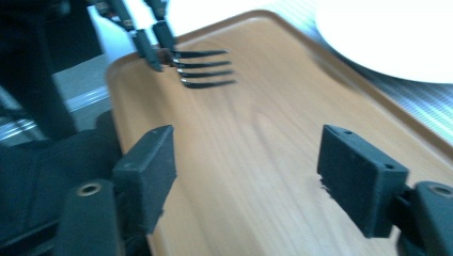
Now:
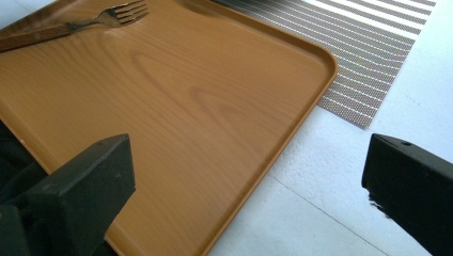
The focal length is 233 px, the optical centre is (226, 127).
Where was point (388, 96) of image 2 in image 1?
out of view
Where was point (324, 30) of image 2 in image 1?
out of view
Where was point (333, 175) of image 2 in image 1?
out of view
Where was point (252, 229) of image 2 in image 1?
out of view
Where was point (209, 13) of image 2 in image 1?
[349, 85]
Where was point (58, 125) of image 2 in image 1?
hidden
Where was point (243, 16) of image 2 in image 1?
[392, 104]
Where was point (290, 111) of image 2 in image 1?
out of view
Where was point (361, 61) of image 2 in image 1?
out of view
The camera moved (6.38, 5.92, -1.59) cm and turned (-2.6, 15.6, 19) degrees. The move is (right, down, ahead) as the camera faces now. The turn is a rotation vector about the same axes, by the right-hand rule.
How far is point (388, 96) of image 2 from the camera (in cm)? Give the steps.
In image 1: out of view, so can't triangulate
Depth by eye ~ 22.9 cm
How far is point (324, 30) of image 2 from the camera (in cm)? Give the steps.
In image 1: out of view, so can't triangulate
Depth by eye ~ 28.4 cm
